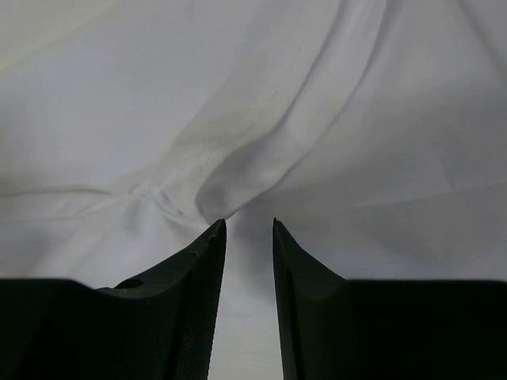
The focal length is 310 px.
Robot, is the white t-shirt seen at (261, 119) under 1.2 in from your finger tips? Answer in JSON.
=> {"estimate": false}
